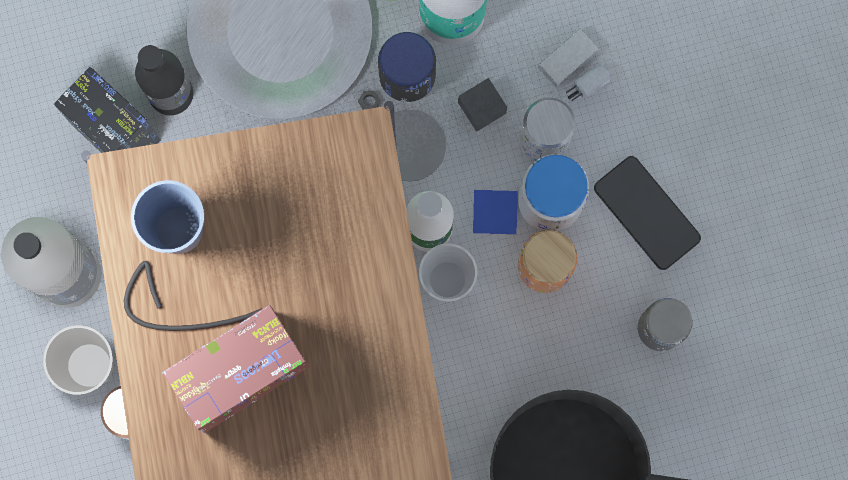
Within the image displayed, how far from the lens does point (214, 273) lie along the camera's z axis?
229.5 cm

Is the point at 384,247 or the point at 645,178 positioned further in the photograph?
the point at 645,178

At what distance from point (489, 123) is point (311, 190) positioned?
0.692 m

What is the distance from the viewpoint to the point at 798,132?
2.963 meters

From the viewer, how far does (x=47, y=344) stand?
2.823m

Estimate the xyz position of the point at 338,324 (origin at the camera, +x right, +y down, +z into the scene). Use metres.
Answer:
(-0.087, 0.086, 2.288)

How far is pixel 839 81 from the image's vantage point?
2972 millimetres

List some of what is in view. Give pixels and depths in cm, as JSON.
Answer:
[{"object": "bottle", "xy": [163, 80], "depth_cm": 279.9}, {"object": "cup", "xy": [78, 360], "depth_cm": 292.0}]

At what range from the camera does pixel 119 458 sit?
2908 millimetres

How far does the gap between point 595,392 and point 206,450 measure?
78.5 centimetres

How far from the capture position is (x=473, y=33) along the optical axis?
116.19 inches

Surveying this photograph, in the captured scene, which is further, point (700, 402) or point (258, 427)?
point (700, 402)

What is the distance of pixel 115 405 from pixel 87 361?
14.4 cm

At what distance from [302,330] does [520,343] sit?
0.688 metres

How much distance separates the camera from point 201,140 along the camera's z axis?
2.312 meters

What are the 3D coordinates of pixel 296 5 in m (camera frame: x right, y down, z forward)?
(-0.169, -0.311, 2.979)

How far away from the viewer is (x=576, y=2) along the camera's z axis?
2985 mm

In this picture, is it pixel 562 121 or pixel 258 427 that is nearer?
pixel 258 427
